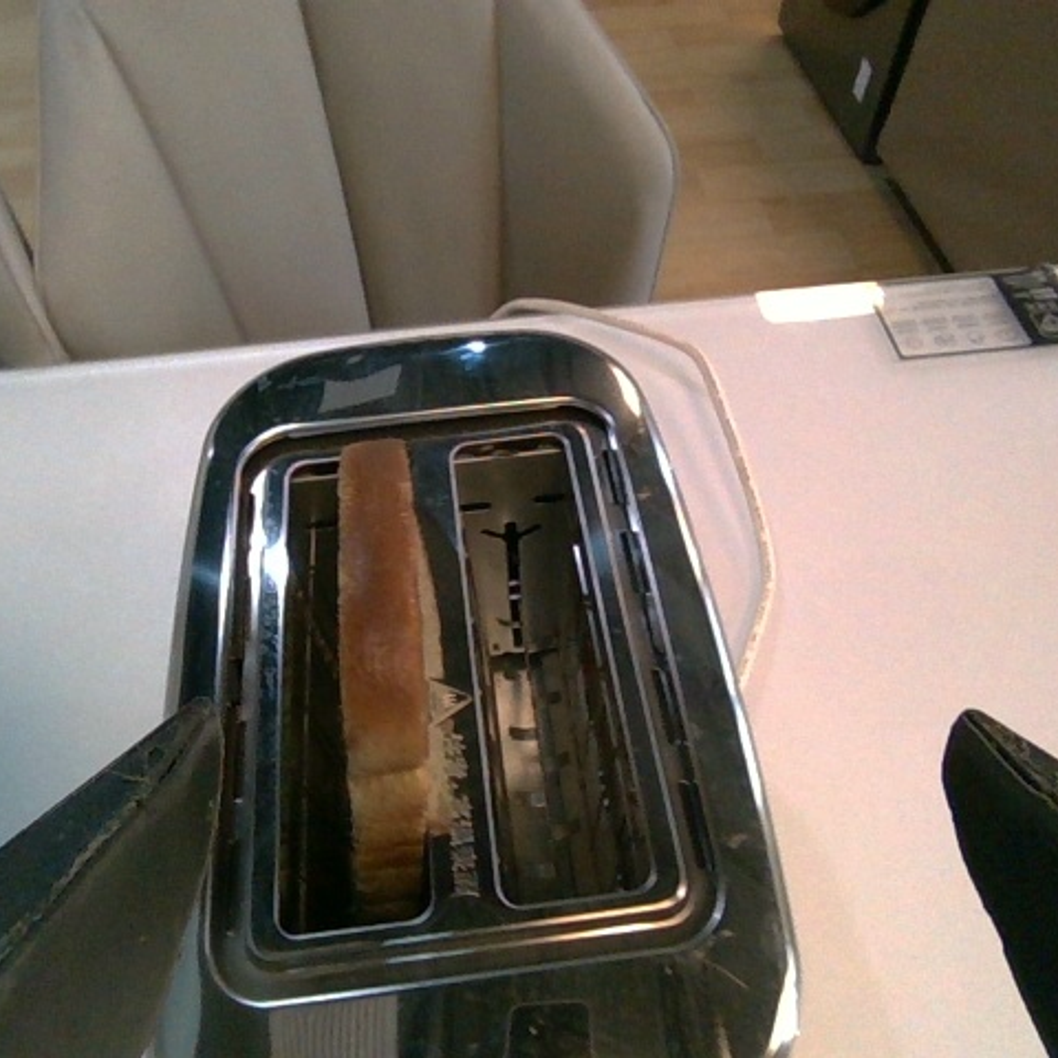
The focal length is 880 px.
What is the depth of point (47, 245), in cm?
61.4
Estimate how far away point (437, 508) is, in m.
0.271
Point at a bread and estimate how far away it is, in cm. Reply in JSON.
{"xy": [382, 664], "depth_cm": 19.8}
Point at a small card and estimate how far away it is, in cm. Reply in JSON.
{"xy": [973, 316], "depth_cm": 58.8}
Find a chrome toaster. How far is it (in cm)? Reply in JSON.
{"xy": [468, 706], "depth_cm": 23.1}
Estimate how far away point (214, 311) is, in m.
0.726
